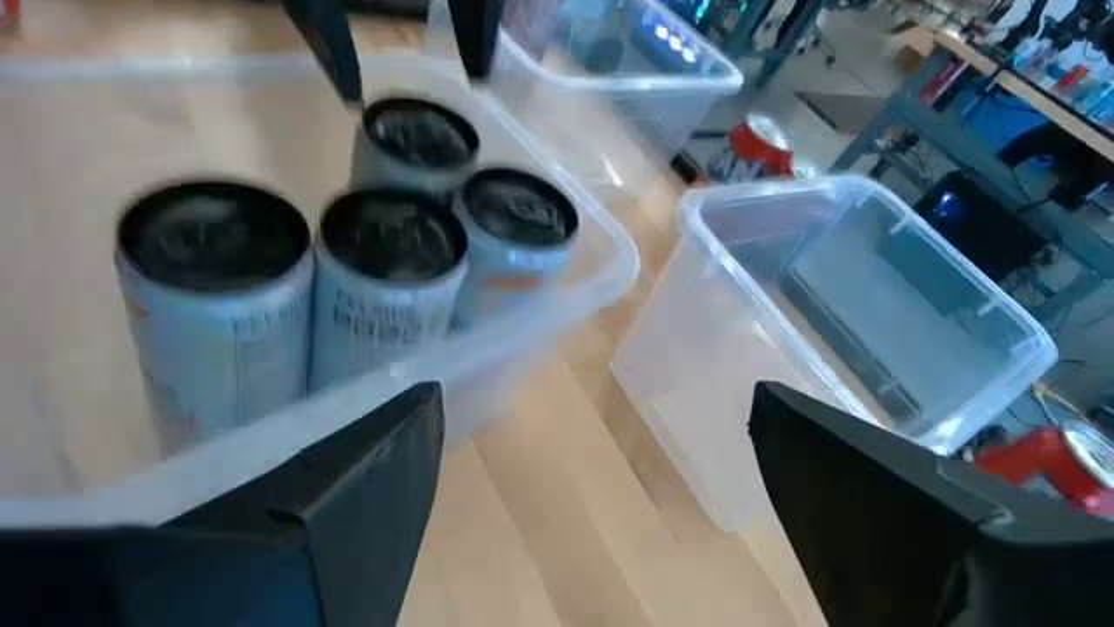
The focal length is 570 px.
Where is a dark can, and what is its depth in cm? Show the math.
Pixel: (392, 241)
Edge pixels: (315, 287), (456, 293)
Apparent span = √((456 − 315)² + (293 − 287)²) = 141 px
Real span ≈ 4.9 cm
Depth = focal length × real span ÷ apparent span = 570 × 4.9 ÷ 141 = 19.8 cm
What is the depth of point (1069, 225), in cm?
229.7
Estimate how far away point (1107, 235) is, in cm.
229.0
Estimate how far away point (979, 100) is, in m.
2.627
